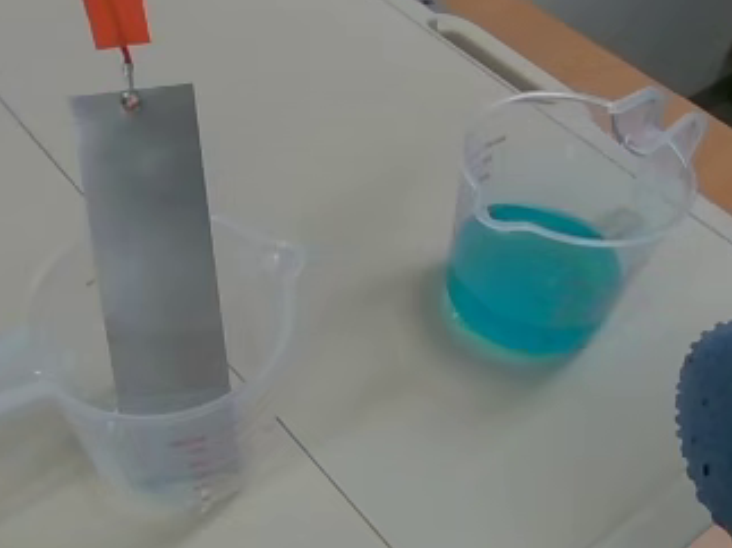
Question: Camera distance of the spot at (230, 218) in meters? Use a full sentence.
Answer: From the look of it, the spot at (230, 218) is 0.448 m from the camera.

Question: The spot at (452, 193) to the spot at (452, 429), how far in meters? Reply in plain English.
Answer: Straight-line distance, the spot at (452, 193) to the spot at (452, 429): 0.146 m.

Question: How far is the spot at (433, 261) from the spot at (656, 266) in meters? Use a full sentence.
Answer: The spot at (433, 261) and the spot at (656, 266) are 0.110 m apart.

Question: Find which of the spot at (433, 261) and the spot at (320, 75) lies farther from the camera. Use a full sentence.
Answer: From the camera's viewpoint, the farther of the spot at (433, 261) and the spot at (320, 75) is the spot at (320, 75).

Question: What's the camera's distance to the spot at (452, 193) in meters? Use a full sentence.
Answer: The spot at (452, 193) sits 0.478 m from the camera.

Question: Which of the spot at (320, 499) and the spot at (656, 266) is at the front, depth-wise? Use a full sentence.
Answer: Out of the spot at (320, 499) and the spot at (656, 266), closest to the camera is the spot at (320, 499).

